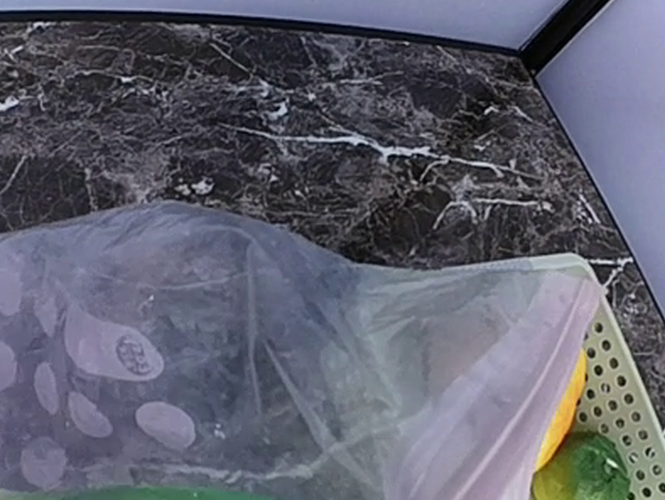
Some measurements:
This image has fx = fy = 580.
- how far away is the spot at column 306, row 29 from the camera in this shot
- Maybe 55.0 cm.
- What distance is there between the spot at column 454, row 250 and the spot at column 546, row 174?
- Somewhere around 18.7 cm.
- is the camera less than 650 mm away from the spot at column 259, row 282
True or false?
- True.
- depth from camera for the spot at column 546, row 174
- About 58.7 cm.
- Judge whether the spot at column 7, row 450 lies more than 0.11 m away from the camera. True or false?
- True.
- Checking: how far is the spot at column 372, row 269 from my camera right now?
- Around 41.4 cm.
